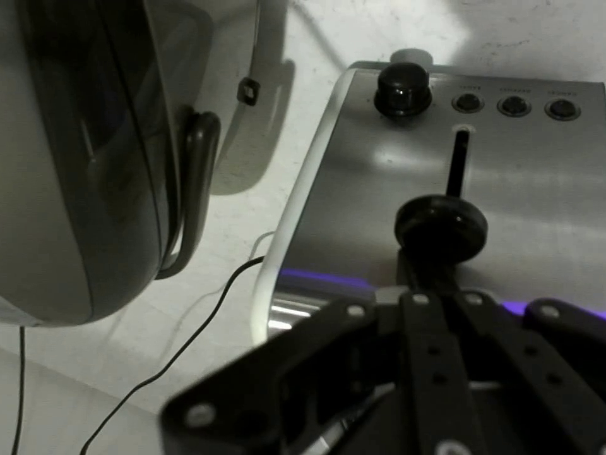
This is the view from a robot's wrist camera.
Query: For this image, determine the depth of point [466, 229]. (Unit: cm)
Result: Approx. 15.7 centimeters
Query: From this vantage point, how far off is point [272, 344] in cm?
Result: Approx. 10.7 centimeters
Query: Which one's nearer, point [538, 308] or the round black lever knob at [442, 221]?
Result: Point [538, 308]
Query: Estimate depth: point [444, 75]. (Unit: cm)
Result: Approx. 25.0 centimeters
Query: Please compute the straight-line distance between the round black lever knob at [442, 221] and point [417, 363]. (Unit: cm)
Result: Approx. 7.7 centimeters
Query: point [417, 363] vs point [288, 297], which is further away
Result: Point [288, 297]
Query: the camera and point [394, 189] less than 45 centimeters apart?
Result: Yes
